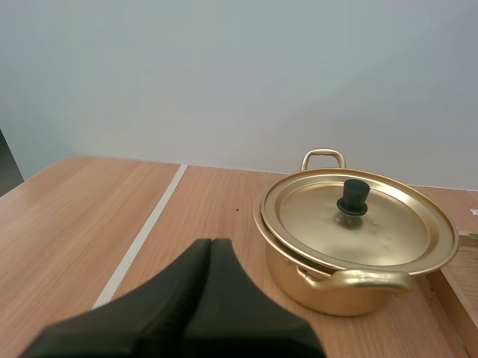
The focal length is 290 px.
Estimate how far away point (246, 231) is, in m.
0.360
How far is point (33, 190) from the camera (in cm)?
41.2
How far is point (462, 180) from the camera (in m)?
0.469
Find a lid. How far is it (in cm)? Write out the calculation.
Position in the image: (344, 218)
Opposite edges: (276, 183), (443, 264)
Span in pixels = √((443 - 276)² + (264 - 183)²) = 186 px
Actual span ≈ 16.8 cm
Depth = focal length × actual span / span in pixels = 290 × 16.8 / 186 = 26.2 cm
